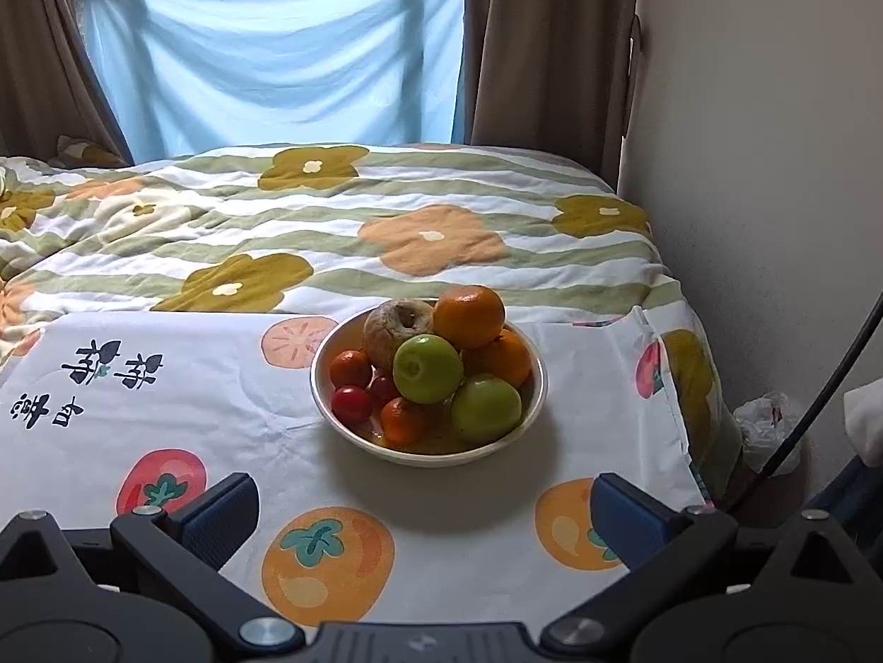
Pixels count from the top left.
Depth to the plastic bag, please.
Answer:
778 mm
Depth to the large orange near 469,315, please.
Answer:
411 mm
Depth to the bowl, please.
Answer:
403 mm
